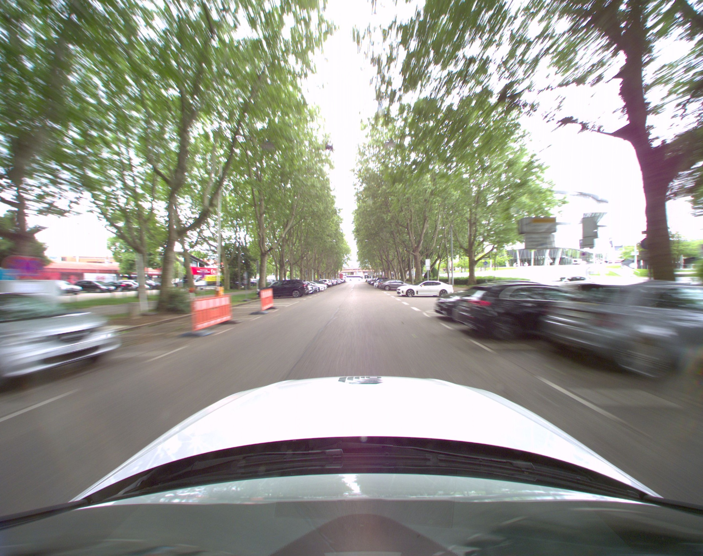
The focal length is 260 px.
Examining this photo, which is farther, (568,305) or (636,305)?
(568,305)

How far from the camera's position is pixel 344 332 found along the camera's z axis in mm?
7424

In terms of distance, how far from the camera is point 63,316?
4920mm

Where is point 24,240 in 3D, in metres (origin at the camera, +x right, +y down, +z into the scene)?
(-17.51, -1.88, 13.85)

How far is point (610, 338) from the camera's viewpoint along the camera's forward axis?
166 inches

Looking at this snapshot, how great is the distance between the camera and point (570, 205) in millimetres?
28585

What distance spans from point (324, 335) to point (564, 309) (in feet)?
17.5

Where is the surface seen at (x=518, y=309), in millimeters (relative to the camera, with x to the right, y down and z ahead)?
(3954, 785, 6428)

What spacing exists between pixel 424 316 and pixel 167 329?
955cm

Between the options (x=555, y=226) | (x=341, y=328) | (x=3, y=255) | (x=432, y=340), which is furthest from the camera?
(x=3, y=255)

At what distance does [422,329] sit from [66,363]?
25.1ft

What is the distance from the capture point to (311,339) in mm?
6751

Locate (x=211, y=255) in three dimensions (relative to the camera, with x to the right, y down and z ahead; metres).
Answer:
(-21.83, -3.09, 39.66)

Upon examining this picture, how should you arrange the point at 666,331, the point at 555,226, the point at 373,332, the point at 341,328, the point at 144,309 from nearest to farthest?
the point at 666,331, the point at 373,332, the point at 341,328, the point at 555,226, the point at 144,309

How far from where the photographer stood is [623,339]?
4198 millimetres

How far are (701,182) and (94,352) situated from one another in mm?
27457

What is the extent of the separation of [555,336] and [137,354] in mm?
8869

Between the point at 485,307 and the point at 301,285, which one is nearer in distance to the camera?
the point at 485,307

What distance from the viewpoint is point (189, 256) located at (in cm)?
2814

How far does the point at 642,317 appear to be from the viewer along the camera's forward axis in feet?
13.8

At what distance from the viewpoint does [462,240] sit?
44182mm

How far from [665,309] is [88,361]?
10.3 meters

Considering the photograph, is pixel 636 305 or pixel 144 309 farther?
pixel 144 309
